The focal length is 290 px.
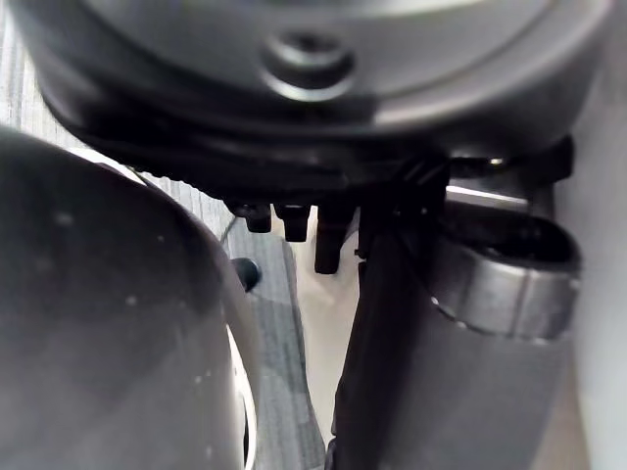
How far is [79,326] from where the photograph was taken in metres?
0.093

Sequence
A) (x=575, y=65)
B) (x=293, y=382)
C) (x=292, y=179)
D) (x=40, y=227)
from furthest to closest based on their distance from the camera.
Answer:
1. (x=293, y=382)
2. (x=40, y=227)
3. (x=292, y=179)
4. (x=575, y=65)

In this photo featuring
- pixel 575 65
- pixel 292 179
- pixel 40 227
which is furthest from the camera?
pixel 40 227

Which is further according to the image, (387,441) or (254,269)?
(254,269)

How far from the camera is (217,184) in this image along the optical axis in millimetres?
71

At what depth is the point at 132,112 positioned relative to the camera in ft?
0.170

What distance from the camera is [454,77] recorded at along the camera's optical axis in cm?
4.5

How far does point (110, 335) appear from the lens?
101 mm

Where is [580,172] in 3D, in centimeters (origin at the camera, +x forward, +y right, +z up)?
(5.7, 5.0, 1.6)

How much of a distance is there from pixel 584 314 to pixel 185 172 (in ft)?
0.334

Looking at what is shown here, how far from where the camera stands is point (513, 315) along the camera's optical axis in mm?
48

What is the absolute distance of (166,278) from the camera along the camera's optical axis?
0.126m

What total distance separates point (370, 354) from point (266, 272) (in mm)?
512

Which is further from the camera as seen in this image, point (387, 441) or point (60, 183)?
point (60, 183)

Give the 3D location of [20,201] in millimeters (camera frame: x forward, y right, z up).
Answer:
(87, -93, 16)

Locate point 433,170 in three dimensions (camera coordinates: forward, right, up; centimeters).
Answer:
(6.0, 2.2, 1.7)

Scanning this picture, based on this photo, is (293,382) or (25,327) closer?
(25,327)

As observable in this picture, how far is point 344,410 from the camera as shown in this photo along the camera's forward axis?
75mm

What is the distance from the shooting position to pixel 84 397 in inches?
2.49

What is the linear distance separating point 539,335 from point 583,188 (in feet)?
0.107

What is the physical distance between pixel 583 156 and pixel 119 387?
142 millimetres

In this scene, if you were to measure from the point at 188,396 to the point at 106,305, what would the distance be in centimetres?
4.4

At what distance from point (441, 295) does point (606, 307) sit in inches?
1.97
